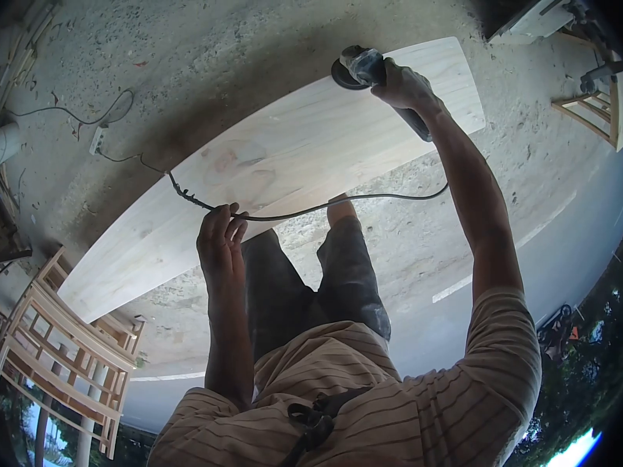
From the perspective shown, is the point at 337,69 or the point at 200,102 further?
the point at 200,102

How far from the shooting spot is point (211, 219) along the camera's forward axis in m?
0.366

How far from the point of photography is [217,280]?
0.340 meters

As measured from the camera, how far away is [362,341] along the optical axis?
0.458m

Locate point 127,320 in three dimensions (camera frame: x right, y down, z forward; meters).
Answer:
(-1.672, 0.816, 1.600)

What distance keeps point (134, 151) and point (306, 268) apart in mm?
1169

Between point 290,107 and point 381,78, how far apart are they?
0.242 metres

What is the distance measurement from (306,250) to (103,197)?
1.252 m

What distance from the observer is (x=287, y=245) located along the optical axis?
4.285 feet

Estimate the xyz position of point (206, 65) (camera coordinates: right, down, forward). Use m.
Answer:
(-0.410, -0.680, 0.713)

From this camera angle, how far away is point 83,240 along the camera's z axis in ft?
3.632

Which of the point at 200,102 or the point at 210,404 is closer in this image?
the point at 210,404

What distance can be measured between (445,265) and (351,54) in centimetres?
161.8

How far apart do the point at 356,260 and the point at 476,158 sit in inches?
15.99

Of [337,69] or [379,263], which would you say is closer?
[337,69]

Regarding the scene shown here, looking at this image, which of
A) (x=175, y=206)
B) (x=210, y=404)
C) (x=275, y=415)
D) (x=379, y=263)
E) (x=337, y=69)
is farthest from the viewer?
(x=379, y=263)

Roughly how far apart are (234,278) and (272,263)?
0.976 ft

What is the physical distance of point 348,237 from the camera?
671mm

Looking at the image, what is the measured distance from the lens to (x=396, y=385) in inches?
8.32

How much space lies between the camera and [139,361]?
84.57 inches

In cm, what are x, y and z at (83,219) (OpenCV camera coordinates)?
(-145.0, -8.2, 100.4)

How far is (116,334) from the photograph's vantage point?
1.729 m

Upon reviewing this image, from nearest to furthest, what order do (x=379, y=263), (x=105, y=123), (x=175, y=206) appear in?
(x=175, y=206), (x=105, y=123), (x=379, y=263)
